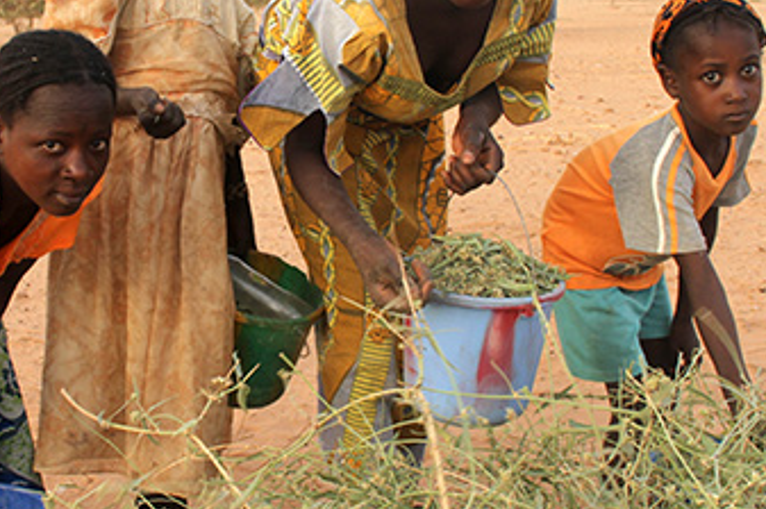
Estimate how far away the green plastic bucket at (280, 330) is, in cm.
267.4
